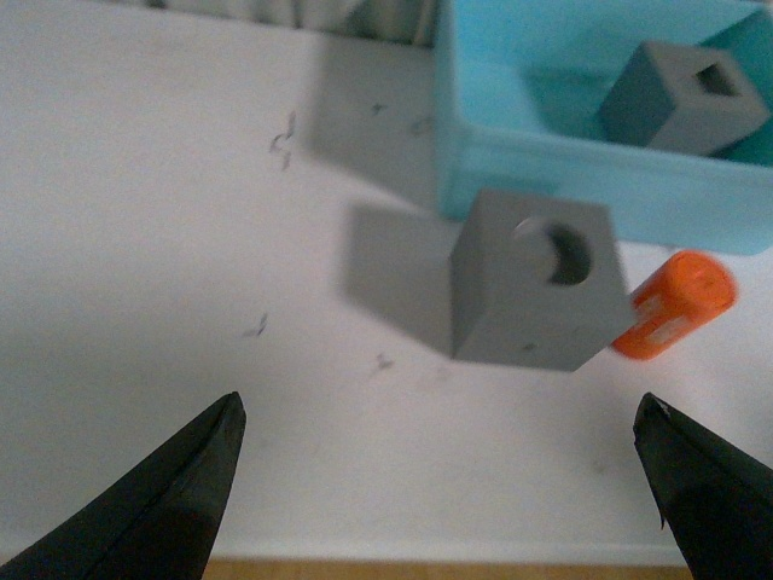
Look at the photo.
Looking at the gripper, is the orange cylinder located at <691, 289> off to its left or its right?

right

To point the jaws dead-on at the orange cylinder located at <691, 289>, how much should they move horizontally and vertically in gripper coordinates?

0.182 m right and 0.076 m down

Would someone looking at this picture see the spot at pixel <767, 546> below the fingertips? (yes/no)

yes

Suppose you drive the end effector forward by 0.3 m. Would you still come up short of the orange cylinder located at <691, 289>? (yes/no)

no

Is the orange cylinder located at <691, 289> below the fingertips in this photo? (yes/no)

no

